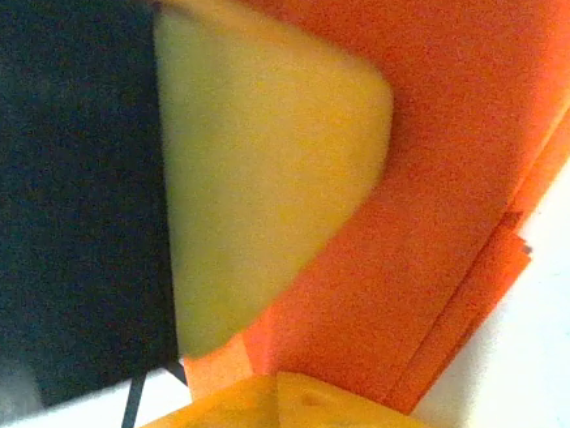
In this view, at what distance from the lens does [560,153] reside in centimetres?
6.3

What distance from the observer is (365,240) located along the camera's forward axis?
78 mm

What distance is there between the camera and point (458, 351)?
0.07 metres

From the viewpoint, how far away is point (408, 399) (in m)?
0.08

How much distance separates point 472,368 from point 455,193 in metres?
0.03

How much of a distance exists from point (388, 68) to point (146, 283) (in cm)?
4.4

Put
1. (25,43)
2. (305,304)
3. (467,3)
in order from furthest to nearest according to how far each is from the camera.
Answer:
(305,304)
(467,3)
(25,43)

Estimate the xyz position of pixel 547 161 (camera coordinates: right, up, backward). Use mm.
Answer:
(32, 6, -64)

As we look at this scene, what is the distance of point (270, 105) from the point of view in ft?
0.15

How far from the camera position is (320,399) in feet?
0.26

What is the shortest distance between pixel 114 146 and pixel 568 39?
0.05m

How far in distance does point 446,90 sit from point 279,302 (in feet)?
0.14

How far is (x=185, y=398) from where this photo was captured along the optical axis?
4.27 inches

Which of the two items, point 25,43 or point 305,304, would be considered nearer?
point 25,43

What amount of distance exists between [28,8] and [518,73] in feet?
0.18

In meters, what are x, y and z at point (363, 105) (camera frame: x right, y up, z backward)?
(0.009, 0.013, -0.062)

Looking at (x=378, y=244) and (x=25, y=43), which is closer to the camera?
(x=25, y=43)

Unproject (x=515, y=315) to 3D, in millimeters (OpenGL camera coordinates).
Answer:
(31, -14, -70)

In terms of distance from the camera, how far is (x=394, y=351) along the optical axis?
79 mm

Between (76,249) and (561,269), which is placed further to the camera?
(561,269)

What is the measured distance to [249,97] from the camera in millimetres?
45

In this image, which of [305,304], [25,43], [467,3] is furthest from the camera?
[305,304]
